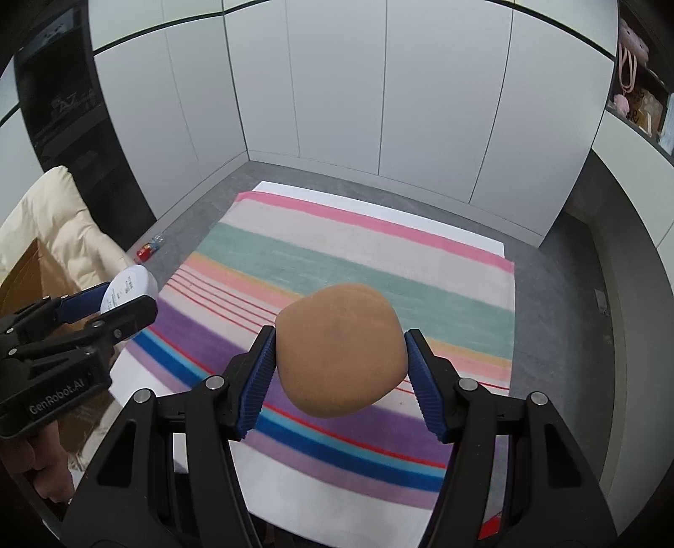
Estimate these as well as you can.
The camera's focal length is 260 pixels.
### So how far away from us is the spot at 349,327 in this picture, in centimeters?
11.4 centimeters or so.

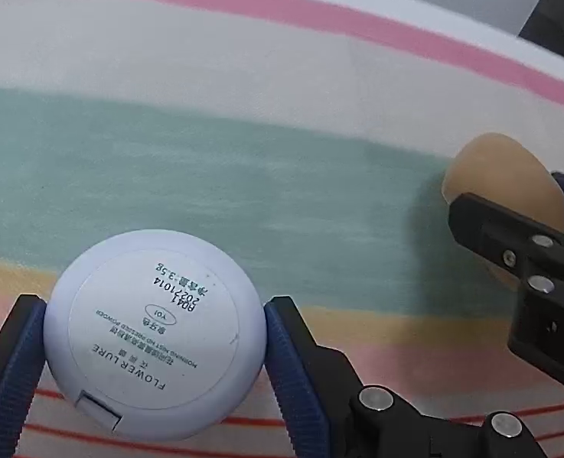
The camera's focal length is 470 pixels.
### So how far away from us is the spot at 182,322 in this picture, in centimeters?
11.2 centimeters or so.

